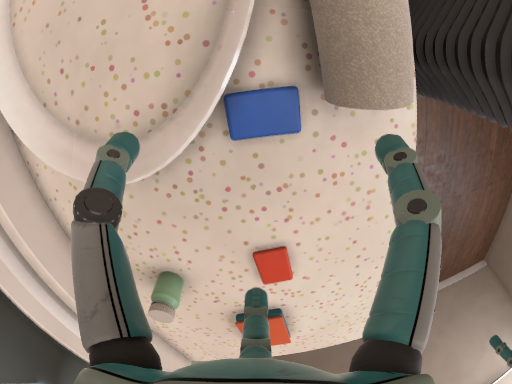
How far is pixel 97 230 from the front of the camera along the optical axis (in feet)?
0.191

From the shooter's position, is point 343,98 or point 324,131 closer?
point 343,98

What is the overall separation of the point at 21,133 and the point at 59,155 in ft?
0.269

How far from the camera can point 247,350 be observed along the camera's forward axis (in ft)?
0.361

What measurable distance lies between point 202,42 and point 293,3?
11.7cm

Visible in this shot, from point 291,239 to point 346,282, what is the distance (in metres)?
0.192

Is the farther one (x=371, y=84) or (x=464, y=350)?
(x=464, y=350)

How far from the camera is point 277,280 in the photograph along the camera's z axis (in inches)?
16.54

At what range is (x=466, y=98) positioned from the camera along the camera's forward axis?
1.454ft

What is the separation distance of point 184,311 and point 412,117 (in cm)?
60.4

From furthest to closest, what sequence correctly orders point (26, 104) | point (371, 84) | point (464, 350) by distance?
point (464, 350) > point (26, 104) > point (371, 84)

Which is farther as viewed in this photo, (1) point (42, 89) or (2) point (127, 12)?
(1) point (42, 89)

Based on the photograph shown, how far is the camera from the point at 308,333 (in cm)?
57.5

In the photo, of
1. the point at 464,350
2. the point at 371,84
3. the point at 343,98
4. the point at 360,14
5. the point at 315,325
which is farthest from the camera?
the point at 464,350

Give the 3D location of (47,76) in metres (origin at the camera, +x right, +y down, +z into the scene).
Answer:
(-0.314, -0.174, 0.224)

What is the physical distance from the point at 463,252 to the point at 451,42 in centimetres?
258.8

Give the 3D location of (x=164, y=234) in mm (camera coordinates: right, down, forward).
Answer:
(-155, 72, 373)

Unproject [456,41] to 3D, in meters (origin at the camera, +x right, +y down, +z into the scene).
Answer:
(0.470, -0.353, 0.326)

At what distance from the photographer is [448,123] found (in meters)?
1.149

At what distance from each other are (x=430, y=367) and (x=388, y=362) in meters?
2.674

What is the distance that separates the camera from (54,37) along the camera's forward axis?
0.196 metres

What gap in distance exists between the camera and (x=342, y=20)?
0.150m

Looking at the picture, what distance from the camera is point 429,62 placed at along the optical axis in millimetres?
455
